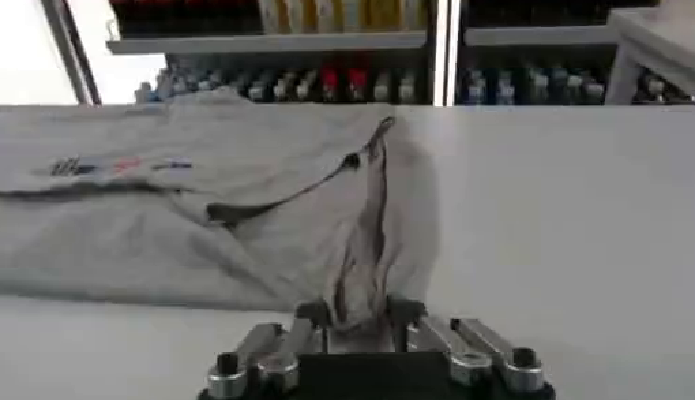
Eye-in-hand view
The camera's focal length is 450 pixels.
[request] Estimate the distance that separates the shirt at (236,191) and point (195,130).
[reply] 6.3 in
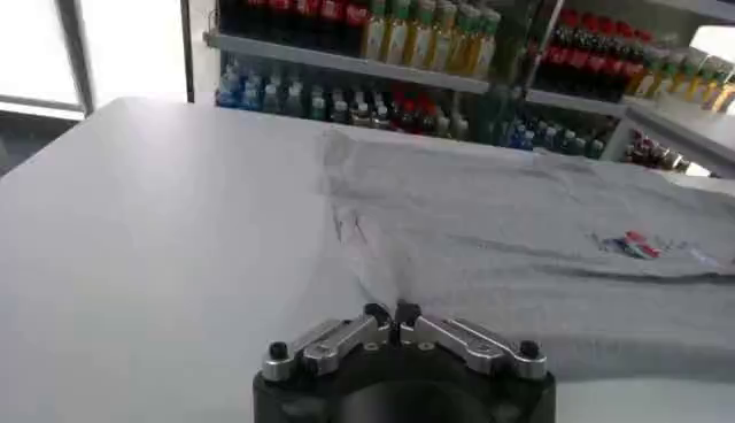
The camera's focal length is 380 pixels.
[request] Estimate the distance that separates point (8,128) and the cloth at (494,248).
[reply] 92.4 in
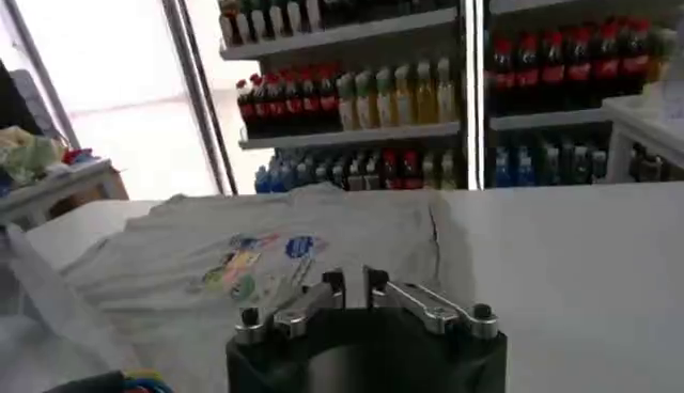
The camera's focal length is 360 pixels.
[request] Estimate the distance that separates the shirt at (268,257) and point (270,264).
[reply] 0.7 in
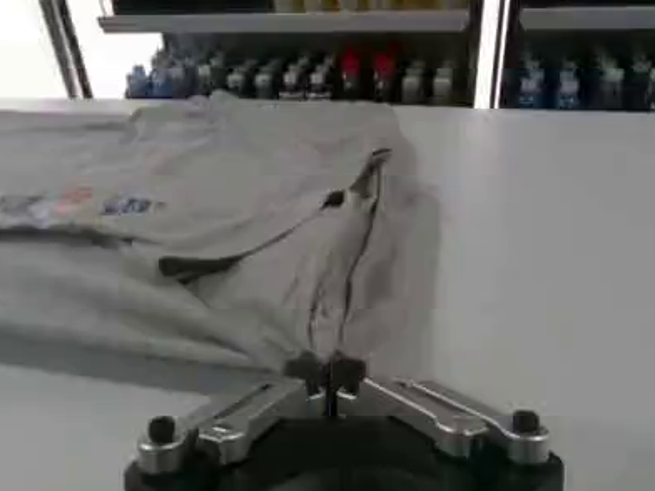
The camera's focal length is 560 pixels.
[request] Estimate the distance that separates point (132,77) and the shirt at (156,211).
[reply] 48.0 in
